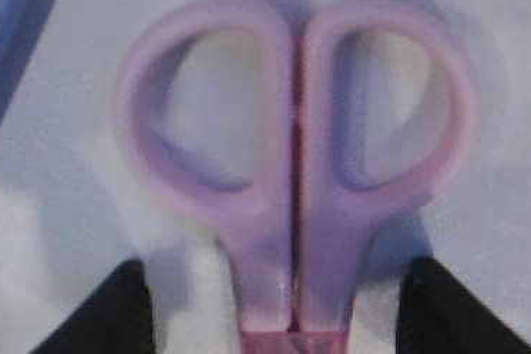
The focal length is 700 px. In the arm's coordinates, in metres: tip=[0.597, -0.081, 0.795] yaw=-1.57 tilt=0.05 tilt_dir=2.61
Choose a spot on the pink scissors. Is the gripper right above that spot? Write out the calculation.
Pink scissors: at (298, 175)
Going straight down, the gripper lands at: (272, 280)
Offset right in the image ≈ 0.004 m
Offset up in the image ≈ 0.022 m
Image right, in the arm's axes = (cos(yaw), sin(yaw)) = (cos(-1.57), sin(-1.57)) = (0.001, -1.000)
Image up, in the arm's axes = (-sin(yaw), cos(yaw)) = (1.000, 0.001)
Move = offset right × image right + offset up × image up = 0.004 × (0.001, -1.000) + 0.022 × (1.000, 0.001) = (0.022, -0.004) m
Target = tip + move = (0.597, -0.081) + (0.022, -0.004) = (0.619, -0.085) m
Distance to move = √(0.022² + (-0.004)²) = 0.022 m
Lined up (within 0.02 m)? 0.022 ≥ 0.02, so no
